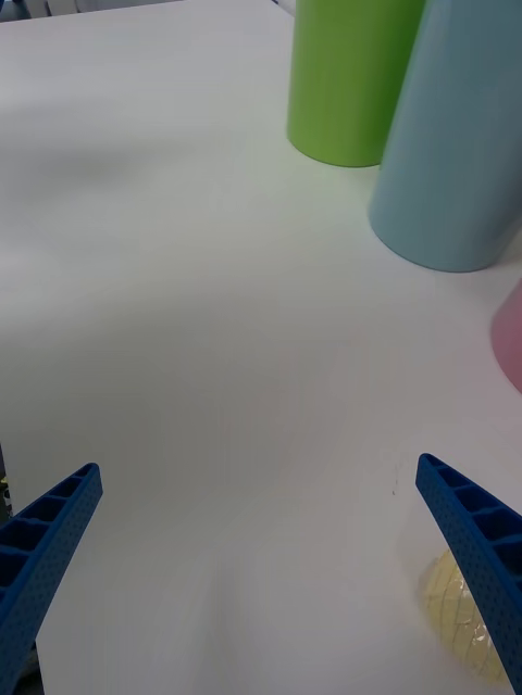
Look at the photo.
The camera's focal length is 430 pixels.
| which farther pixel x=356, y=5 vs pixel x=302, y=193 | pixel x=302, y=193 |
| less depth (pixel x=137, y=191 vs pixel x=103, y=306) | pixel x=103, y=306 |
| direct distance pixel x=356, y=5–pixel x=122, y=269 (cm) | 32.3 |
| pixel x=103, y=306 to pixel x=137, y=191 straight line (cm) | 16.6 |
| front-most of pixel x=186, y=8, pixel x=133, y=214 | pixel x=133, y=214 |
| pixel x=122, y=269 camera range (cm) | 40.4 |
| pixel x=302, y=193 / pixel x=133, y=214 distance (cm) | 18.8 |
